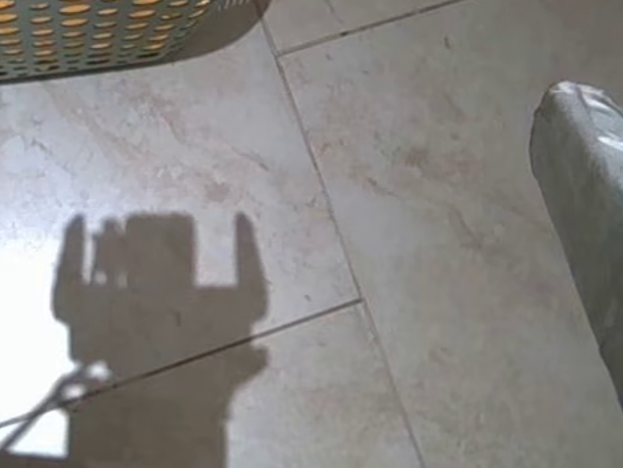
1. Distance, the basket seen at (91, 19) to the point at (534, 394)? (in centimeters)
47.0 centimeters
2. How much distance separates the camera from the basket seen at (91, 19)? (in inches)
18.7 inches
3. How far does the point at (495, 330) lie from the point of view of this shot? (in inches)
29.1 inches
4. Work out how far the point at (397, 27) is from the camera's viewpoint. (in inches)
28.9 inches
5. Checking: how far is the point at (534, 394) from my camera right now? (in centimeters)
74.4 centimeters
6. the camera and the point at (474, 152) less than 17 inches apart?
No
